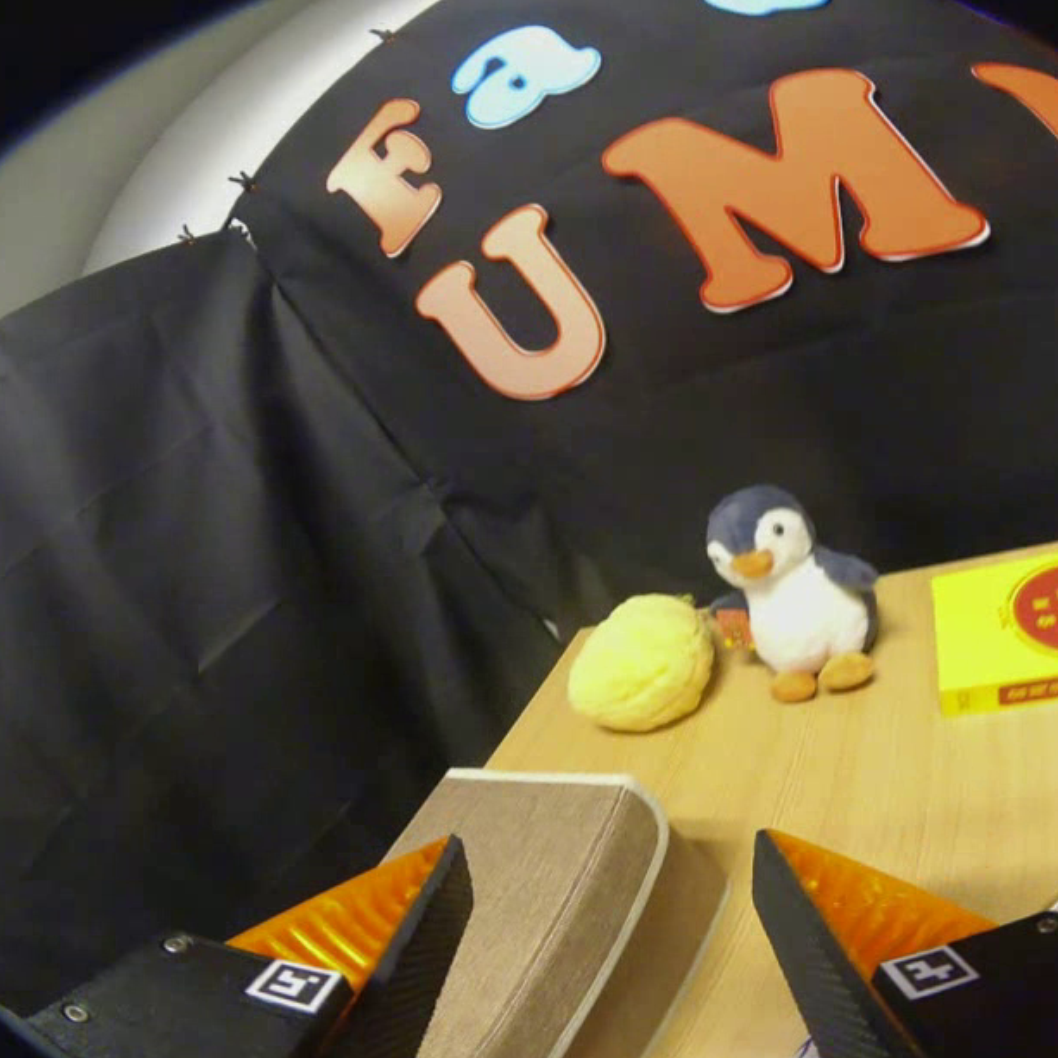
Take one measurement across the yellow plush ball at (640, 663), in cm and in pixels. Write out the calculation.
True size ~ 15.5 cm
Edge pixels: (572, 663), (715, 663)
Size in pixels = 715 - 572 = 143 px
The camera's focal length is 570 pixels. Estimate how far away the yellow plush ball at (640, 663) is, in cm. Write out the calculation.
Depth = focal length * true size / size in pixels = 570 * 15.5 / 143 = 61.8 cm
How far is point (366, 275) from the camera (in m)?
0.773
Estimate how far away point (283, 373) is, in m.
0.913
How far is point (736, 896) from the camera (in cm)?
38.7
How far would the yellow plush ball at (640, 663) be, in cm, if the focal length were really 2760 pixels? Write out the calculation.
Depth = focal length * true size / size in pixels = 2760 * 15.5 / 143 = 299.2 cm
